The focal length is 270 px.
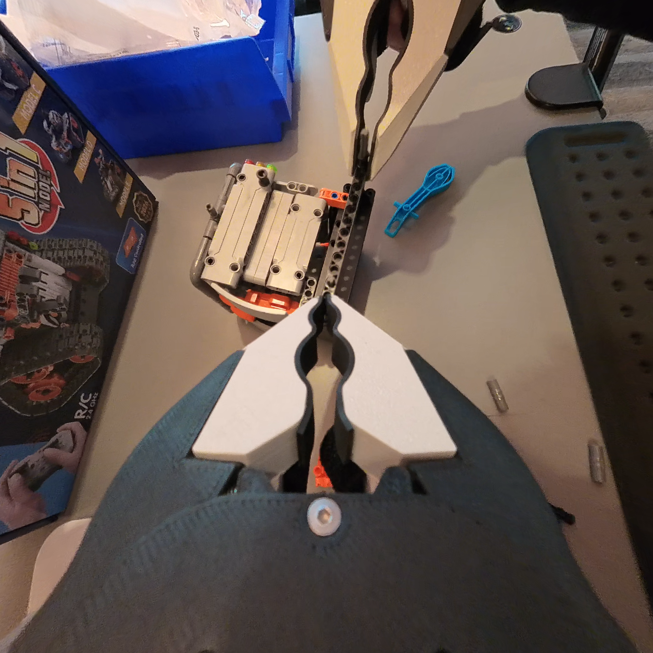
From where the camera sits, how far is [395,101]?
0.15m

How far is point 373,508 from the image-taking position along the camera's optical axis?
5.0cm

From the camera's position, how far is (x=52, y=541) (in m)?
0.22

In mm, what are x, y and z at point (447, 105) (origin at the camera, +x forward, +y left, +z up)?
(315, -139, 254)

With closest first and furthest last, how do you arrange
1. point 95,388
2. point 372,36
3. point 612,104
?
point 372,36
point 95,388
point 612,104

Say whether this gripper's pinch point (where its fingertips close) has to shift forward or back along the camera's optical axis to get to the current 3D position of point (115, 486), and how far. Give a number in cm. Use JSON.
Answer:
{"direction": "back", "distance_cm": 9.4}

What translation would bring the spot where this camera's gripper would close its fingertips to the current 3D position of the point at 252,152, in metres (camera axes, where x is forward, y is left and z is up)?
(0.174, 0.088, 0.192)

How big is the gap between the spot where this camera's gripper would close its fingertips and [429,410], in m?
0.09

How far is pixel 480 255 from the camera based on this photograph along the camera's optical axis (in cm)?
25.8

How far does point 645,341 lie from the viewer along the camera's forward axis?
203 mm

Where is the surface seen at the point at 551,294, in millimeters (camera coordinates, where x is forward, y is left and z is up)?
(240, -198, 28)

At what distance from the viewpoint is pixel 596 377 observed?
21.2 cm

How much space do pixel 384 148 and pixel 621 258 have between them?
0.22 metres

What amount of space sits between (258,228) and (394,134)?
10.0 cm

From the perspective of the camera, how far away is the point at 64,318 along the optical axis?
218mm

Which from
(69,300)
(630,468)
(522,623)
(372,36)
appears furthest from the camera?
(69,300)

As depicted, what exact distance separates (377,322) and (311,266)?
92 millimetres

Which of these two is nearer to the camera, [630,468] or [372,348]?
[372,348]

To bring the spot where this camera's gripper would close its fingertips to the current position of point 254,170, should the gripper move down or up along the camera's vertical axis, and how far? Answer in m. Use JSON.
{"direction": "up", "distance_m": 0.093}

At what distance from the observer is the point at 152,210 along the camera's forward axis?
12.12 inches

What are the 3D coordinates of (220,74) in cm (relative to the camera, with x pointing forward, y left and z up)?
(25.0, 9.7, 23.0)

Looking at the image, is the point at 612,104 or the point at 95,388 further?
the point at 612,104

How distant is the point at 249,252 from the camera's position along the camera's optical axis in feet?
0.59

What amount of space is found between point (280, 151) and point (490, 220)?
0.24 meters

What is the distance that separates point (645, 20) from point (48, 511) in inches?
23.02

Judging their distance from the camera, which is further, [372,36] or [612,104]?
[612,104]

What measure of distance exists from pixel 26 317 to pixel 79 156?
0.448ft
